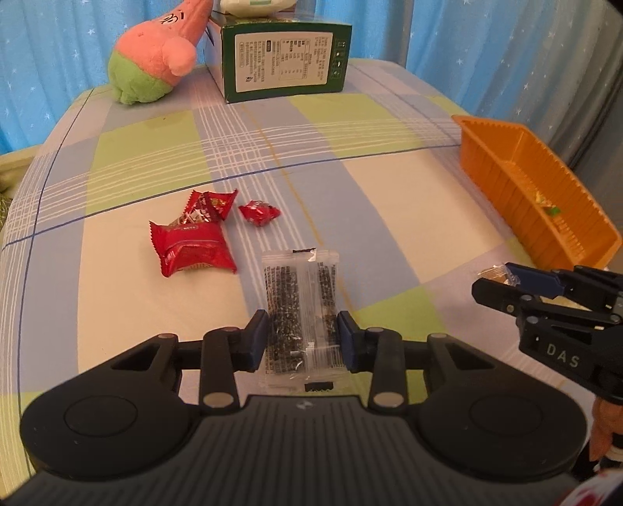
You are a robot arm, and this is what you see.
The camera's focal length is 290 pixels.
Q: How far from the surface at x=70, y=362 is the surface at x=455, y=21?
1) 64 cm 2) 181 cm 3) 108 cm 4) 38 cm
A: 3)
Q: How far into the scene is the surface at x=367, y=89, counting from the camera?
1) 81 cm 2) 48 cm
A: 2)
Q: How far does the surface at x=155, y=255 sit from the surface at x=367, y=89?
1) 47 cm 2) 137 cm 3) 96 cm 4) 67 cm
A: 1)
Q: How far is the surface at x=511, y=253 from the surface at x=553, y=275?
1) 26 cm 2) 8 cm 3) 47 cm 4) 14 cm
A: 4)
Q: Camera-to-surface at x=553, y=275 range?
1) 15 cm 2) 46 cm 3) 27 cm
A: 1)
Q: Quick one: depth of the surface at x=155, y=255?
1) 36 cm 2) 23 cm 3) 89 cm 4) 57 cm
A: 2)
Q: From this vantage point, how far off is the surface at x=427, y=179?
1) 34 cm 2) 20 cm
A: 1)
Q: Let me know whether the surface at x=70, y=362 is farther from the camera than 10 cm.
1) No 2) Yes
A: 2)
